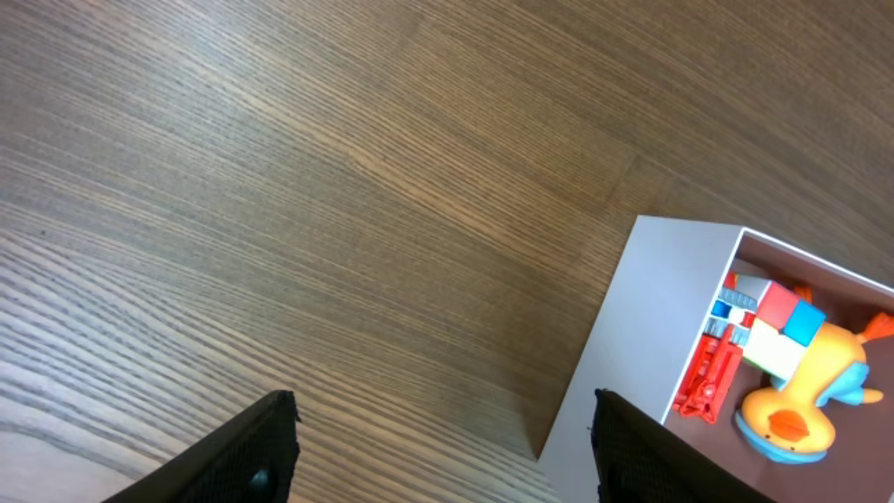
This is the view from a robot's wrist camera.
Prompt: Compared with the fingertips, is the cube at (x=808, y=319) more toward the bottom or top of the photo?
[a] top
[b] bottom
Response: a

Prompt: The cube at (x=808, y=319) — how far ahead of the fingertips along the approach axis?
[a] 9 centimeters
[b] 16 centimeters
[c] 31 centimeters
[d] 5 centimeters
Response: b

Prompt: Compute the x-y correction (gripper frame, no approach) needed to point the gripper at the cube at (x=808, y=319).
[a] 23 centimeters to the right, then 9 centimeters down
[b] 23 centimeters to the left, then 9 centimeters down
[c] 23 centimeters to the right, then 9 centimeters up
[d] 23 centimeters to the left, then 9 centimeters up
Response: a

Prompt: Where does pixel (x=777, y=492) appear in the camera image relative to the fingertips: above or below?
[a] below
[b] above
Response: a

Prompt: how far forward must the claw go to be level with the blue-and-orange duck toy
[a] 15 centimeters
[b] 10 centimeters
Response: a

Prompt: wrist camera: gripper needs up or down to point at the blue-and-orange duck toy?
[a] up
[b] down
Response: b

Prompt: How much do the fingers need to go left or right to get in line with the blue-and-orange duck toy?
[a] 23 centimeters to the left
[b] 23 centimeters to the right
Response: b

